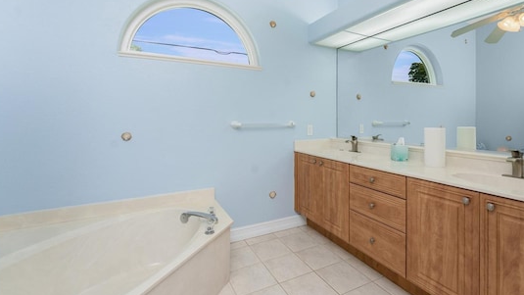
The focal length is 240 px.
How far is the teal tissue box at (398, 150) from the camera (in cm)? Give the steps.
Endpoints: (401, 136), (401, 161)
True span ~ 21.5 cm
Span in the image = 161 - 136 = 25 px
Depth = focal length * true span / span in the image = 240 * 21.5 / 25 = 206.4 cm
